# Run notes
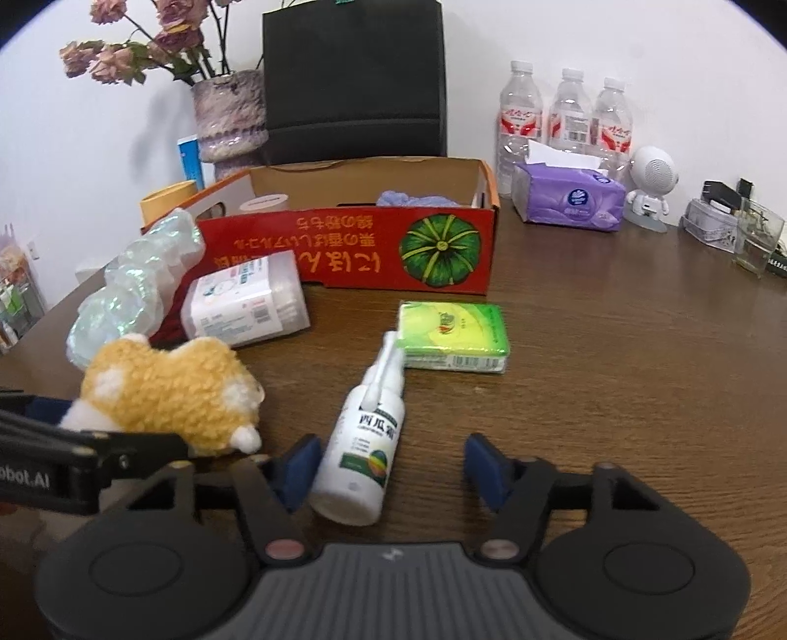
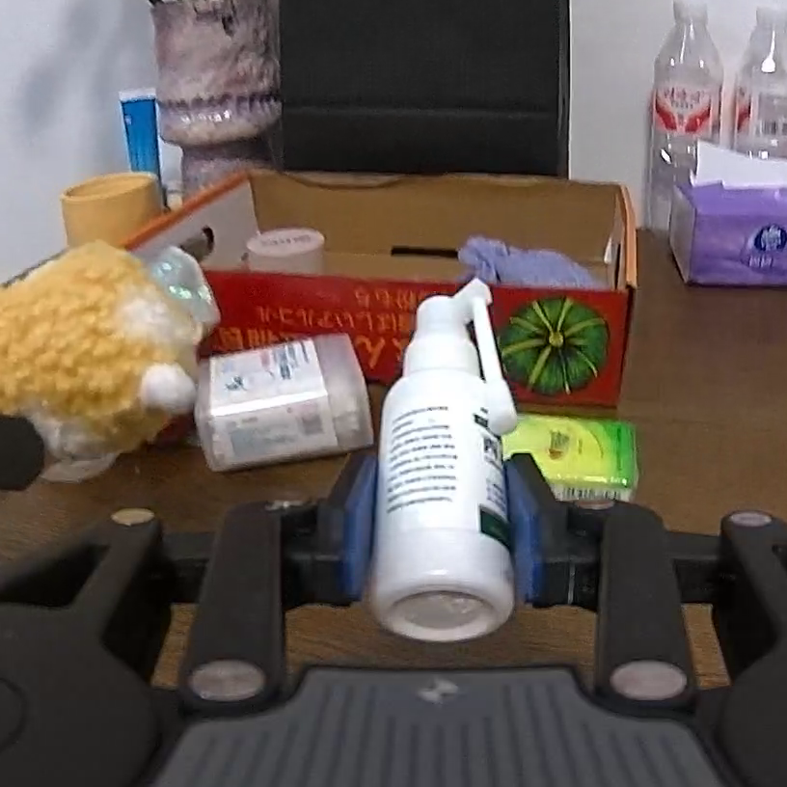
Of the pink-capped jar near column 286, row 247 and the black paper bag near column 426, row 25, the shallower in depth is the pink-capped jar.
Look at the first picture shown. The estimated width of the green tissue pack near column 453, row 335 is 6.2cm.
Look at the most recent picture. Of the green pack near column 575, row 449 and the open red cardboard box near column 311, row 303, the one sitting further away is the open red cardboard box.
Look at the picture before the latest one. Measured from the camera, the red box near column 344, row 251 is 26.8cm away.
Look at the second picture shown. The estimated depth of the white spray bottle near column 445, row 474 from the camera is 12.9cm.
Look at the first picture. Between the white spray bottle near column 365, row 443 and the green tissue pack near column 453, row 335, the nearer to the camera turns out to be the white spray bottle.
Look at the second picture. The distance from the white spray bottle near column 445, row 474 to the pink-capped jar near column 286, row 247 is 38.5cm.
